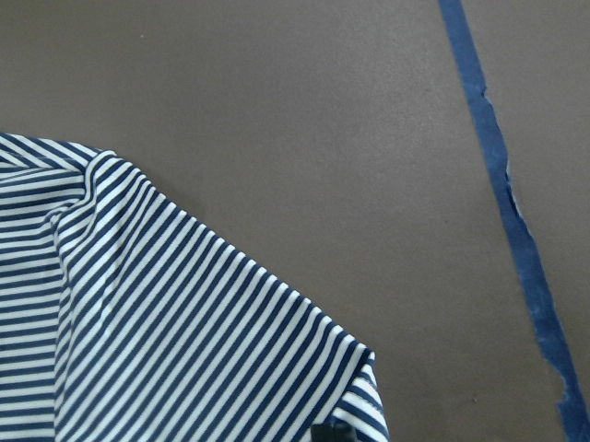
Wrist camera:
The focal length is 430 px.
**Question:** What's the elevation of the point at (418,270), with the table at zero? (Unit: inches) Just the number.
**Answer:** 0.0

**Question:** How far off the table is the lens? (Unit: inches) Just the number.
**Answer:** 7.6

